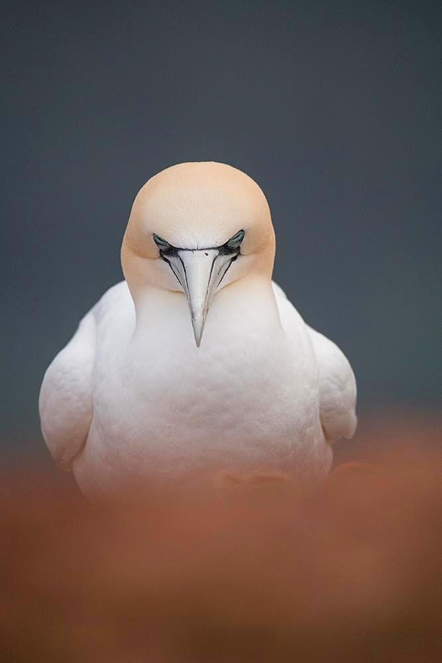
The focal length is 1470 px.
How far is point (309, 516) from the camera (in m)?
0.57
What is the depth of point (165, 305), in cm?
91.4
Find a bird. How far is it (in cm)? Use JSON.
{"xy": [195, 353], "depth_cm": 89.7}
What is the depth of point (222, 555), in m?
0.57
